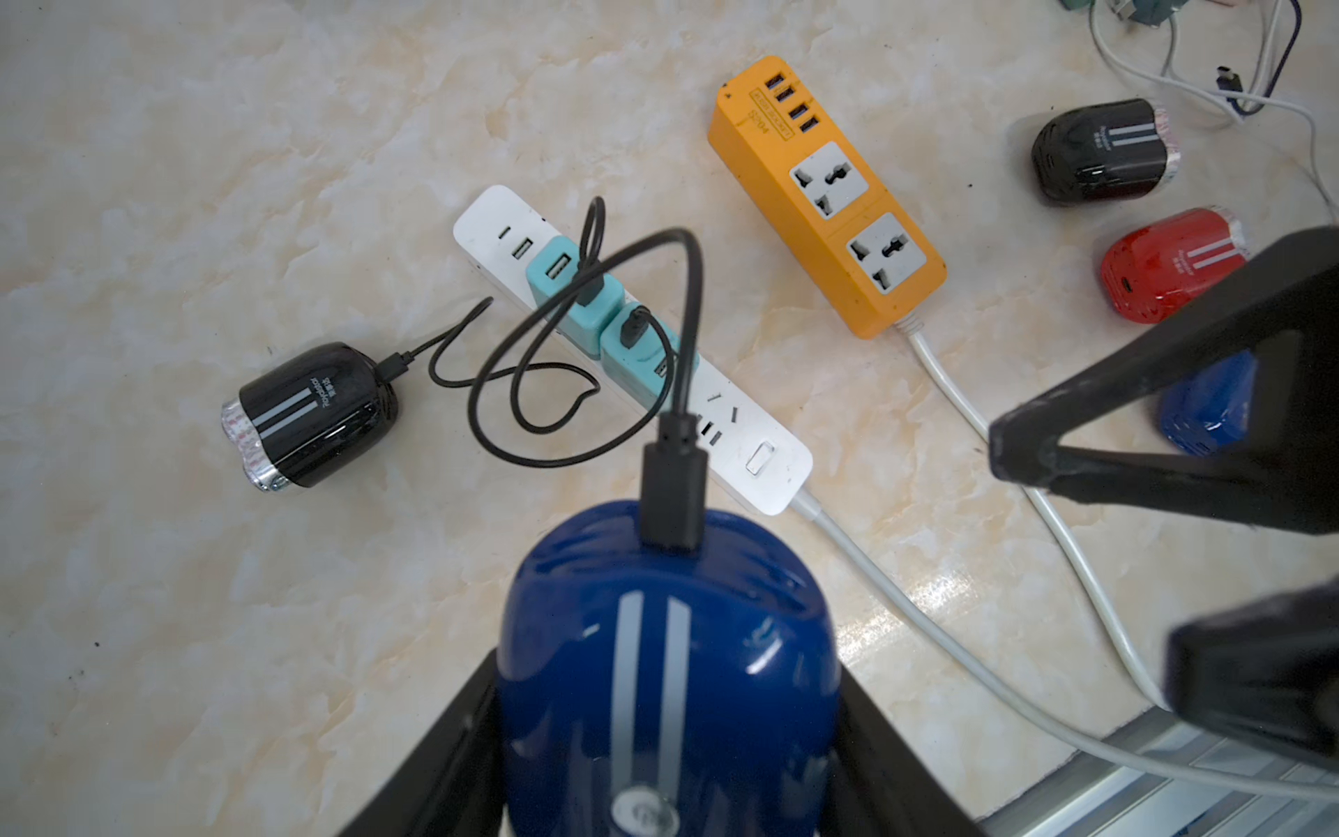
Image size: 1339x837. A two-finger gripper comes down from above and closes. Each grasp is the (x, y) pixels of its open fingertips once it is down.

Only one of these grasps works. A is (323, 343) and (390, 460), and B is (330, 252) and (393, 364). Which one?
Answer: A

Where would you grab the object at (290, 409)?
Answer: [[319, 335], [358, 498]]

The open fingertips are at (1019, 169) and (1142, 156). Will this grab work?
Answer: Yes

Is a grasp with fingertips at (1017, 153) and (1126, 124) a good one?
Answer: Yes

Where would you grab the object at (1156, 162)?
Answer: [[1053, 103], [1086, 237]]

